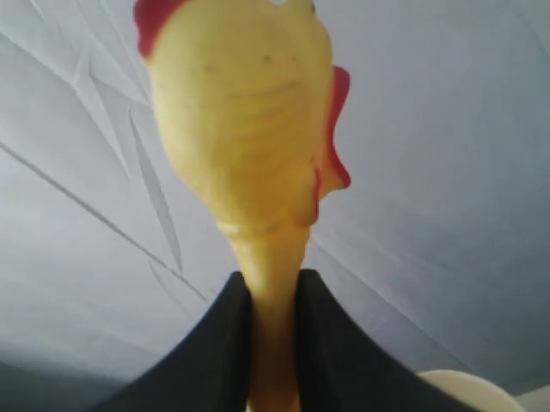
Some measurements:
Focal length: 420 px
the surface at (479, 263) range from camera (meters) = 0.424
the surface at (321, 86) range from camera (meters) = 0.102
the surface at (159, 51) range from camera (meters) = 0.091
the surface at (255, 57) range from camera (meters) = 0.089
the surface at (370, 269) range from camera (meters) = 0.443
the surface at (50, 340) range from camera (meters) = 0.576
